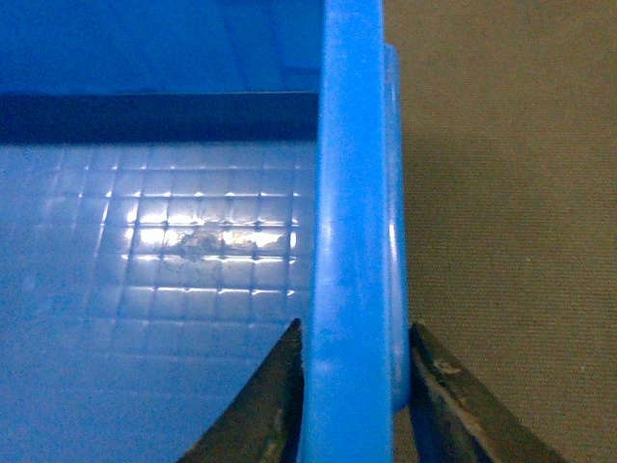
Along the camera's optical axis, how much farther is point (600, 63) than point (434, 402)? (Unit: centimeters) Leave out the unit. Answer: 21.8
Hey, which is nearer the camera, point (180, 65) or point (371, 224)? Answer: point (371, 224)
From the camera, how far is point (250, 409)? (Unit: centimeters) Leave out the unit. Answer: 6.6
